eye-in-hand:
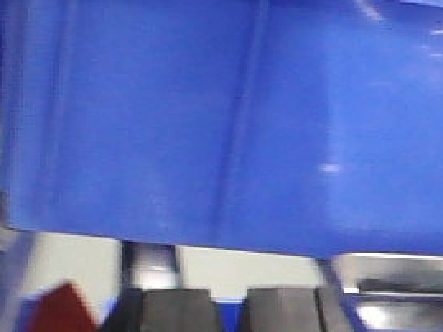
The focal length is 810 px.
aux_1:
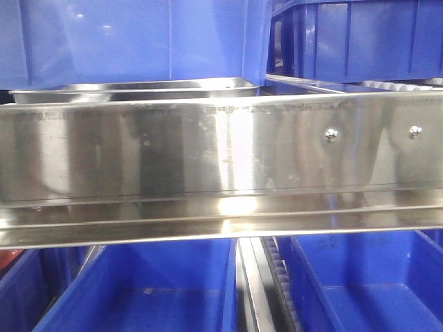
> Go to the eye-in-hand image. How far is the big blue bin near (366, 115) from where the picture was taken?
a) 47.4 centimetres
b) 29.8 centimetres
a
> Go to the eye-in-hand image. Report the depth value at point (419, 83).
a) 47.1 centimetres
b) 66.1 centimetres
a
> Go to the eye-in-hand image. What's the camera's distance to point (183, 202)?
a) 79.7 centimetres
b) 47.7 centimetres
b
